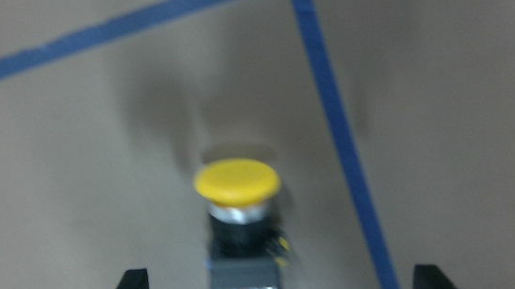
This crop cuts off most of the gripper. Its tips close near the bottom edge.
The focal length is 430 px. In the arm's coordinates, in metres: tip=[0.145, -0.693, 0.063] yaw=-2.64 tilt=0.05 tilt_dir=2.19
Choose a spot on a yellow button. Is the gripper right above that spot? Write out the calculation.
Yellow button: pixel (234, 183)
Where the gripper would land: (270, 228)
Offset right in the image ≈ -0.017 m
Offset up in the image ≈ 0.024 m
Image right, in the arm's axes = (cos(yaw), sin(yaw)) = (cos(-2.64), sin(-2.64)) = (-0.877, -0.481)
Image up, in the arm's axes = (-sin(yaw), cos(yaw)) = (0.481, -0.877)
Move = offset right · image right + offset up · image up = -0.017 · (-0.877, -0.481) + 0.024 · (0.481, -0.877) = (0.026, -0.013) m
Goal = tip + move = (0.145, -0.693) + (0.026, -0.013) = (0.171, -0.706) m
Distance to move = √(0.026² + (-0.013)²) = 0.029 m
Lined up (within 0.02 m)? 0.029 ≥ 0.02, so no
